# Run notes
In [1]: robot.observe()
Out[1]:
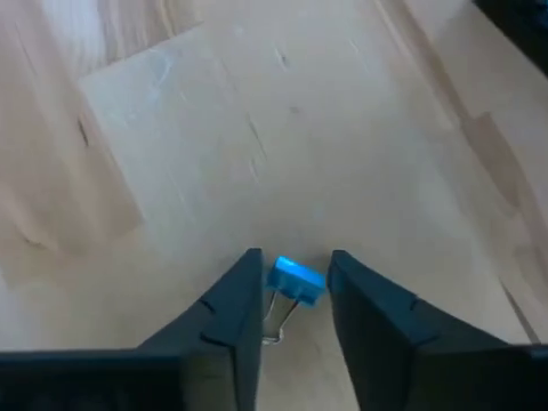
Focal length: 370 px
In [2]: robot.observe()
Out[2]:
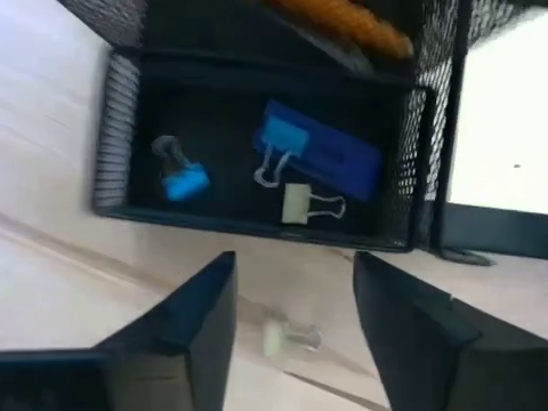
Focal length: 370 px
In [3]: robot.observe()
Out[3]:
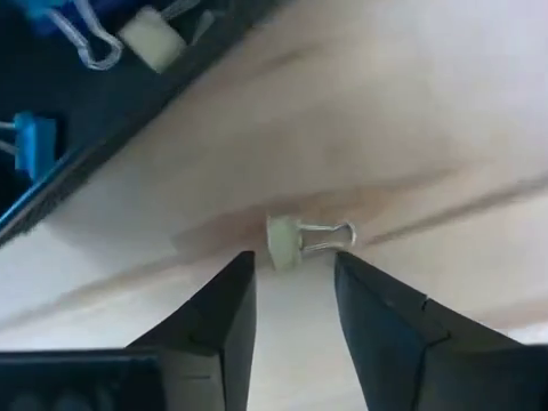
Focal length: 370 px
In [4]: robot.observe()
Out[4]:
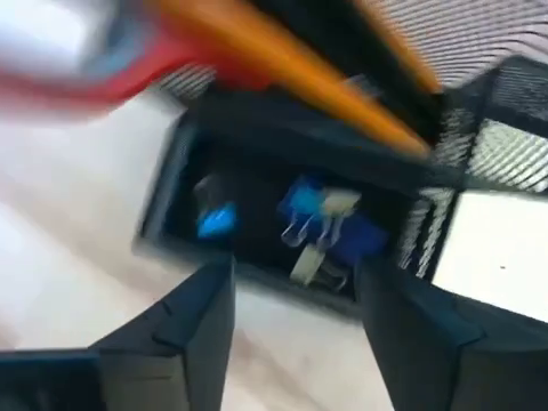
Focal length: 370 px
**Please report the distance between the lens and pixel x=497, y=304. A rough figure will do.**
Approx. 18 centimetres.

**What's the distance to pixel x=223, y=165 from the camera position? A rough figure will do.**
Approx. 18 centimetres.

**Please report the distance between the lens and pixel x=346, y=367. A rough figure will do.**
Approx. 18 centimetres.

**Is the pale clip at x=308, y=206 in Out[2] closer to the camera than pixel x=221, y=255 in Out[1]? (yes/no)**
No.

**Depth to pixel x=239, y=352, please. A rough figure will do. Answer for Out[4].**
Approx. 18 centimetres.

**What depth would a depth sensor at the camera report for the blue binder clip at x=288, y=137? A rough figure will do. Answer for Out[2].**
Approx. 15 centimetres.

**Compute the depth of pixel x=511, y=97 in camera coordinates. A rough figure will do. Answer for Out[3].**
Approx. 10 centimetres.

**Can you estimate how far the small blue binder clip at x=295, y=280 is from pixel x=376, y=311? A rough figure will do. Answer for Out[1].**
Approx. 3 centimetres.

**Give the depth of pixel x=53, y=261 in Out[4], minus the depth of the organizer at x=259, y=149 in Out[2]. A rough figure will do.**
4 centimetres.

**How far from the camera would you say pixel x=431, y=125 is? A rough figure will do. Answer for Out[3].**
Approx. 10 centimetres.

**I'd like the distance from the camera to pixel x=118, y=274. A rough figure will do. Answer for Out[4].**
Approx. 19 centimetres.

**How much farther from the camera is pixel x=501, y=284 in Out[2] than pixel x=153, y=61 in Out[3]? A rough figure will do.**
8 centimetres.

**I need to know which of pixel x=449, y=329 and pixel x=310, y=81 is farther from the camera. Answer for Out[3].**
Pixel x=310, y=81.

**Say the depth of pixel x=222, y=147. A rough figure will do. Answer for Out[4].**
Approx. 18 centimetres.

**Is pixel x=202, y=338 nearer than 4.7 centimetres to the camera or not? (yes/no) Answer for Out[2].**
No.

